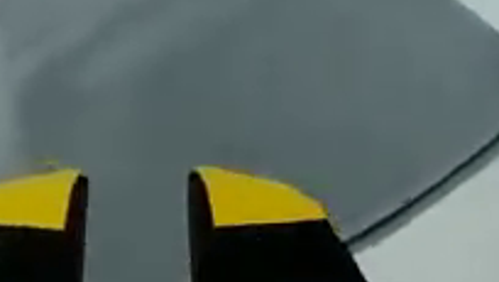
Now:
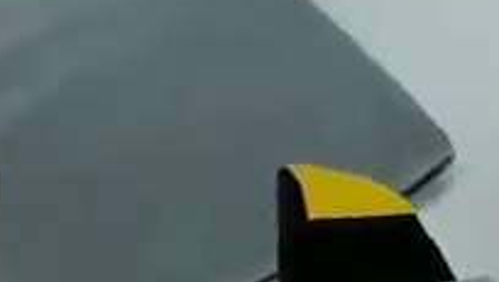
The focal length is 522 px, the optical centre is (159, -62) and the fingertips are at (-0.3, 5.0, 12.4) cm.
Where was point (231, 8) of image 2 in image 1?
out of view
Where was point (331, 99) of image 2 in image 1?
[439, 43]
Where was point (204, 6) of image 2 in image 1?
out of view
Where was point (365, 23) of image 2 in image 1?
out of view
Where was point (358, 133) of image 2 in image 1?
[462, 77]
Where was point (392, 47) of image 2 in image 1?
[480, 4]
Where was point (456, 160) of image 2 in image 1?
out of view
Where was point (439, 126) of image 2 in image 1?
out of view
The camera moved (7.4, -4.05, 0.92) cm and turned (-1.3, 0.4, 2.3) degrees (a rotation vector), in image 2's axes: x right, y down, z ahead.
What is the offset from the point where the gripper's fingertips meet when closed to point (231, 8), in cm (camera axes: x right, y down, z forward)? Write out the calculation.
In image 1: out of view, so can't triangulate
Estimated depth ≈ 34.1 cm
Right of the camera ≈ 4.8 cm
Down from the camera ≈ 4.7 cm
Offset = (right, down, depth) - fingertips = (4.8, 4.7, 34.1) - (-0.3, 5.0, 12.4) = (5.1, -0.3, 21.7) cm
Would the fingertips close on that exact spot? no
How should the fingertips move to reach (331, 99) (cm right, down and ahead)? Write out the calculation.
In image 1: (439, 43)
Lens distortion: too large to triangulate
Estimated depth ≈ 26.8 cm
Right of the camera ≈ 9.6 cm
Down from the camera ≈ 8.9 cm
Offset = (right, down, depth) - fingertips = (9.6, 8.9, 26.8) - (-0.3, 5.0, 12.4) = (9.9, 3.9, 14.4) cm
Would the fingertips close on that exact spot? no
